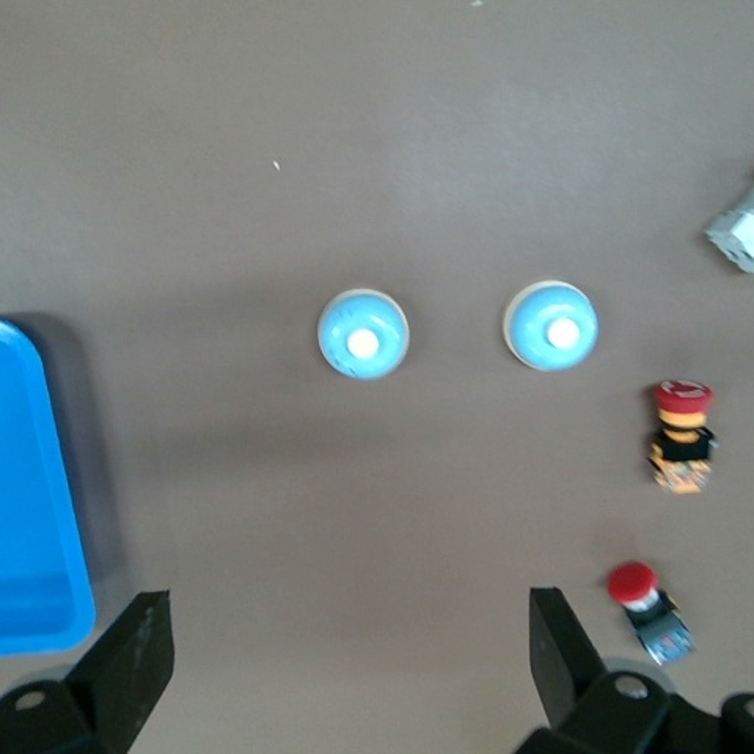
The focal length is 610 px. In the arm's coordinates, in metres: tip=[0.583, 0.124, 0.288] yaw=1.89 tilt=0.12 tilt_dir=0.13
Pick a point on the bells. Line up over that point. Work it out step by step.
Bells: at (365, 335)
Spot straight below the gripper: (379, 379)
Gap right in the picture: about -0.008 m
Gap up in the picture: about 0.032 m
Picture right, in the arm's axes = (cos(yaw), sin(yaw)) = (cos(1.89), sin(1.89)) = (-0.314, 0.949)
Picture up, in the arm's axes = (-sin(yaw), cos(yaw)) = (-0.949, -0.314)
Move = gap right * picture right + gap up * picture up = -0.008 * (-0.314, 0.949) + 0.032 * (-0.949, -0.314) = (-0.028, -0.018) m
Target = tip + move = (0.583, 0.124) + (-0.028, -0.018) = (0.555, 0.106) m
Length of the move = sqrt((-0.028)^2 + (-0.018)^2) = 0.033 m
Lined up already (within 0.02 m)? 0.033 >= 0.02, so no
